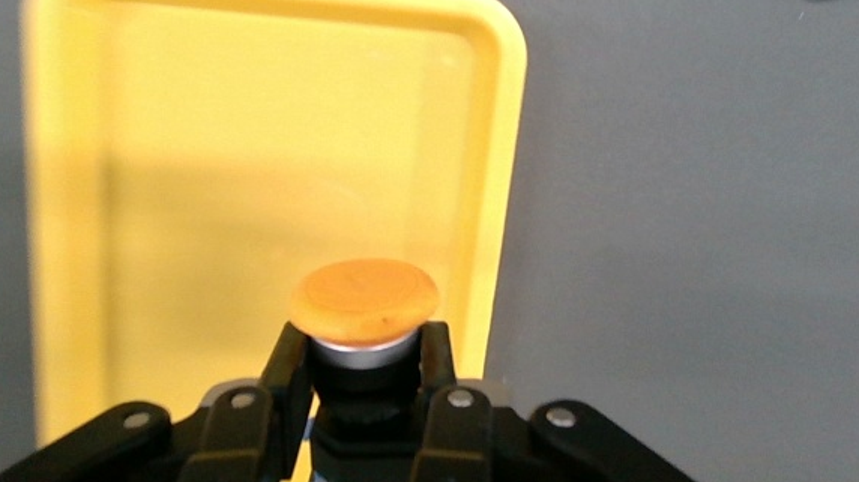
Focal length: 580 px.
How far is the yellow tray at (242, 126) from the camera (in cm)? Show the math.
Real span ≈ 27.1 cm
Opposite edges: (30, 198), (508, 180)
Span in pixels = √((508 - 30)² + (198 - 180)²) = 478 px
Depth = focal length × real span / span in pixels = 580 × 27.1 / 478 = 32.9 cm
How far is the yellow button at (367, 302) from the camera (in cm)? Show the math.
Real span ≈ 3.7 cm
Opposite edges: (292, 302), (437, 302)
Span in pixels = 437 - 292 = 145 px
Depth = focal length × real span / span in pixels = 580 × 3.7 / 145 = 14.8 cm
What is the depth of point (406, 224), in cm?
36.1
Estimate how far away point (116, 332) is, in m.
0.372
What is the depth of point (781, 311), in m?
0.379
